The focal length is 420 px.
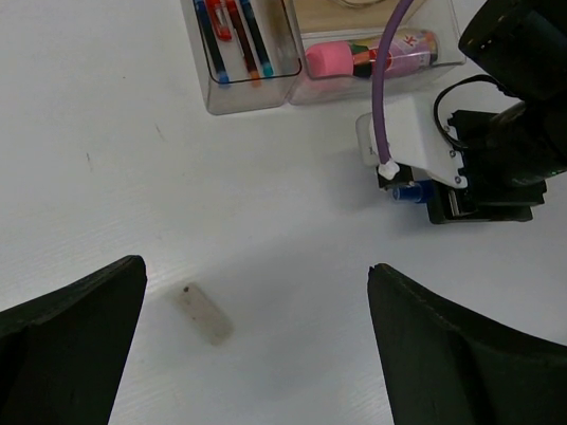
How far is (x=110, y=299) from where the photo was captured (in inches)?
4.68

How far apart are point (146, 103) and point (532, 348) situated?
0.362 m

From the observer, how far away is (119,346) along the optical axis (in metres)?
0.126

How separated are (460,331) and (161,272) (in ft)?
0.965

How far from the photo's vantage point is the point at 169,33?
390mm

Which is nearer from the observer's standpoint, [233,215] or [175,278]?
[175,278]

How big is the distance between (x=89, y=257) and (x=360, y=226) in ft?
0.788

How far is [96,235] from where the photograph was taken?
33.6cm

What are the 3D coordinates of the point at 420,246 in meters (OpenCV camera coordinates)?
(0.133, 0.034, 0.408)

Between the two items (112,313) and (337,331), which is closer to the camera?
(112,313)

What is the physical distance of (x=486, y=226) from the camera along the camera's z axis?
0.431 m

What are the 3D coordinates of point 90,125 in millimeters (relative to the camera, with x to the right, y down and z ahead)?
(-166, -75, 354)

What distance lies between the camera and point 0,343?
0.072 metres

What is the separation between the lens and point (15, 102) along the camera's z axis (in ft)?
1.122

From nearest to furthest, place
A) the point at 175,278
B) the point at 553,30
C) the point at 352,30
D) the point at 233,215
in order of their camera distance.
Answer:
the point at 553,30 → the point at 175,278 → the point at 233,215 → the point at 352,30

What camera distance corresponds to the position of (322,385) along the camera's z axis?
35.6 centimetres

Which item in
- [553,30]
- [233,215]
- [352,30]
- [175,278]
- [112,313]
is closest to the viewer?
[112,313]

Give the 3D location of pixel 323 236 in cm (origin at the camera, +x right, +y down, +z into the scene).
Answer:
(3.6, 2.2, 38.4)

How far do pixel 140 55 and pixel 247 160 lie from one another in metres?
0.137

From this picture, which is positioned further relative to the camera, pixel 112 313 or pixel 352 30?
pixel 352 30

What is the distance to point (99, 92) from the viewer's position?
362 mm

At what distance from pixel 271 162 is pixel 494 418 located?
0.335 m

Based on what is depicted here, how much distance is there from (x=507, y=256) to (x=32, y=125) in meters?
0.465
